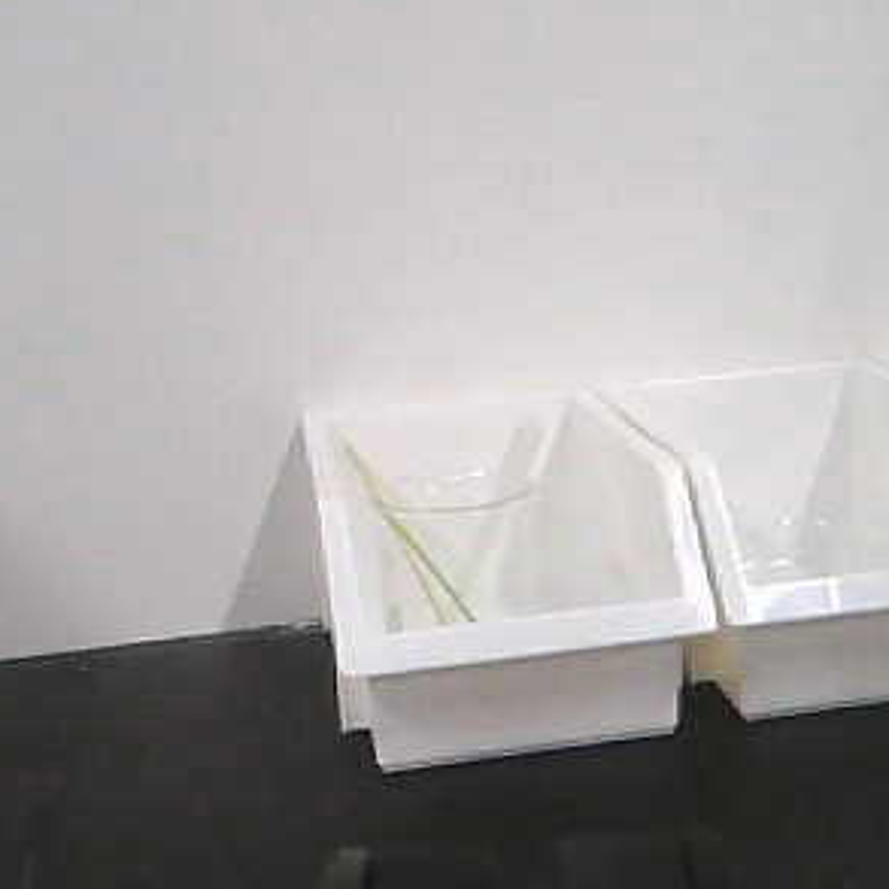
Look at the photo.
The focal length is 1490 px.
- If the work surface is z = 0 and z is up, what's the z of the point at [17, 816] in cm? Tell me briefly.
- Its height is 0.0 cm.
